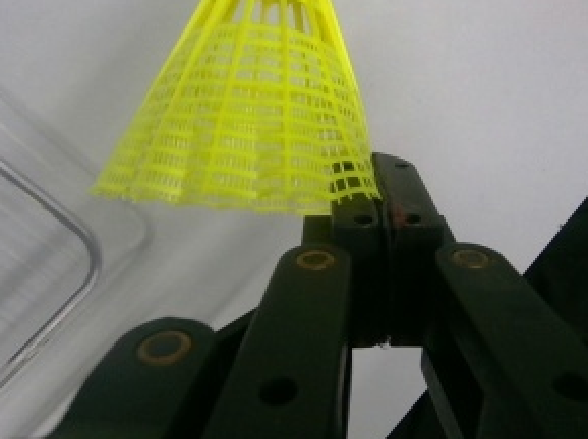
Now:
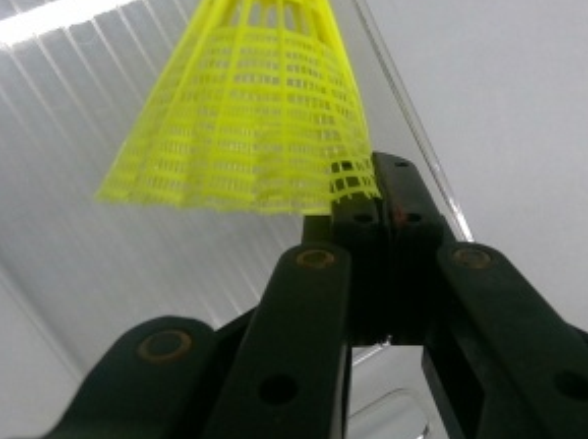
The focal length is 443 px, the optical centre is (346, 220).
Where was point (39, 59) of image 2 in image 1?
out of view
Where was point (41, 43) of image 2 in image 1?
out of view
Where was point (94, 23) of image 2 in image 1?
out of view
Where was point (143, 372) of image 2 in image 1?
on the gripper
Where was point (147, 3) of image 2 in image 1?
out of view
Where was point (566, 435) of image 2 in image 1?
on the gripper
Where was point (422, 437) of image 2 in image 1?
hidden
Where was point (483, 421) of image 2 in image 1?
on the gripper
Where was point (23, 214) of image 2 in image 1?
out of view
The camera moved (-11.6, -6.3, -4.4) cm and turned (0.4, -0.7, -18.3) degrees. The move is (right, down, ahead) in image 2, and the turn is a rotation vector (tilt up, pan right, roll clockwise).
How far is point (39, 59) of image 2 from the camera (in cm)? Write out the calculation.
Same point in image 1: out of view, so can't triangulate
Estimated depth ~ 16.5 cm
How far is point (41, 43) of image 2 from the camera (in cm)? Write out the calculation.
Same point in image 1: out of view, so can't triangulate
Estimated depth ~ 16.5 cm
